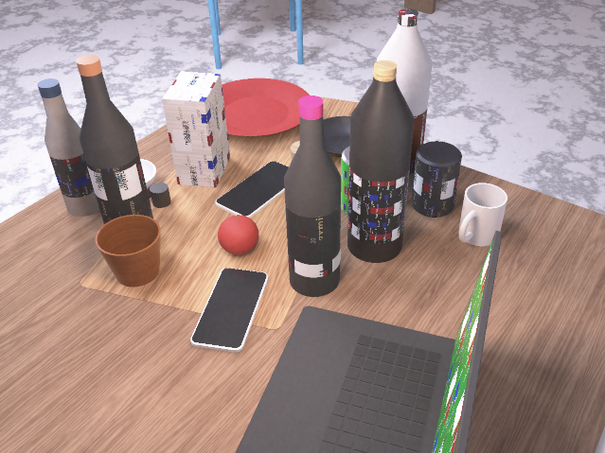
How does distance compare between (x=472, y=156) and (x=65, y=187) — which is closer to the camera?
(x=65, y=187)

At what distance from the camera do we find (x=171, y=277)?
3.252ft

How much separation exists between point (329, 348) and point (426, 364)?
0.426 feet

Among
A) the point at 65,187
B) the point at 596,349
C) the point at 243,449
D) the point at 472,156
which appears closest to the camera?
the point at 243,449

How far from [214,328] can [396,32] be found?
1.703ft

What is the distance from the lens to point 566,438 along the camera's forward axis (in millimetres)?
760

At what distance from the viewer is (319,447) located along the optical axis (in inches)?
29.50

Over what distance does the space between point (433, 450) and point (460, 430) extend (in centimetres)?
20.0

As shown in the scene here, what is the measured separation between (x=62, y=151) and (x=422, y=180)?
569mm

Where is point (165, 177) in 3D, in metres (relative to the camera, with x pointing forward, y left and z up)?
(1.194, 0.249, 0.089)

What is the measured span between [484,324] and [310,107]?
0.329m

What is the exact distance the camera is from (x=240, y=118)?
133.9 centimetres

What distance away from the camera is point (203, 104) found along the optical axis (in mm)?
1057

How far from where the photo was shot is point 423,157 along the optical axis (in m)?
1.030

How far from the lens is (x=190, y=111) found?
1.069 meters

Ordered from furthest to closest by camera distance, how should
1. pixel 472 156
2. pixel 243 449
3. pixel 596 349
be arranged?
pixel 472 156
pixel 596 349
pixel 243 449

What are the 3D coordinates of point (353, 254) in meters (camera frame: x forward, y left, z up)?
(1.017, -0.080, -0.045)

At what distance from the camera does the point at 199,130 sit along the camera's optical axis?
42.95 inches

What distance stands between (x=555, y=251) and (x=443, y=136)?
5.189ft

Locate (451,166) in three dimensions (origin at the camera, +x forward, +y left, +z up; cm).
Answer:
(101.8, -23.6, 9.5)

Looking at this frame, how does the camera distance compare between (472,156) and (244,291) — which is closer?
(244,291)

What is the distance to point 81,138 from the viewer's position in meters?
0.939

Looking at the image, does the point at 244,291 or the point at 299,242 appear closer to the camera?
the point at 299,242
